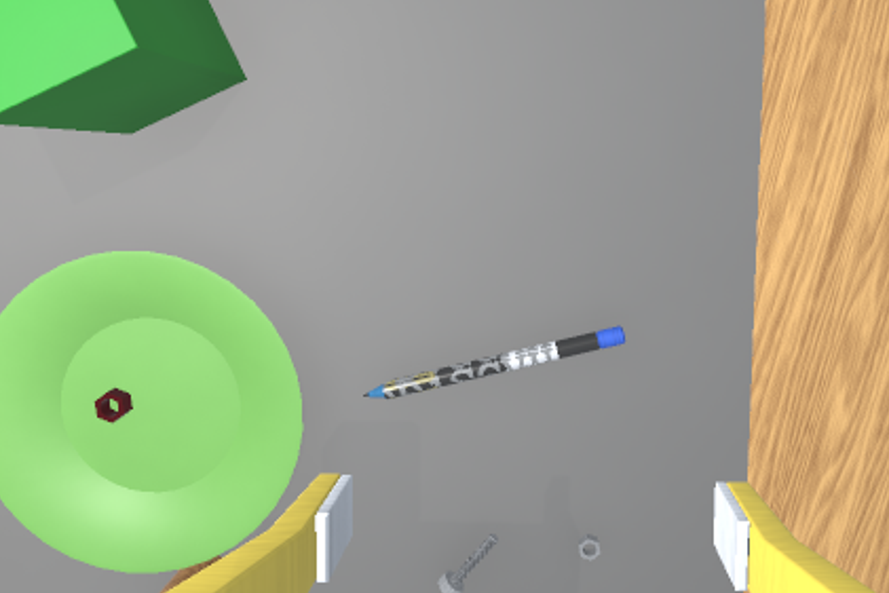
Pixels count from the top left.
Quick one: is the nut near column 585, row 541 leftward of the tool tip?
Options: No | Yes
No
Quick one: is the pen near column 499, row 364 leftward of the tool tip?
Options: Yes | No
Yes
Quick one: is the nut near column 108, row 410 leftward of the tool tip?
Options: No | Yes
Yes
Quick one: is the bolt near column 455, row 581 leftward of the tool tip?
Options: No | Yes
Yes
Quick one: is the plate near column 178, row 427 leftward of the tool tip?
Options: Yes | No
Yes
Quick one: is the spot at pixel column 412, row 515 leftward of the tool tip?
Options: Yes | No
Yes
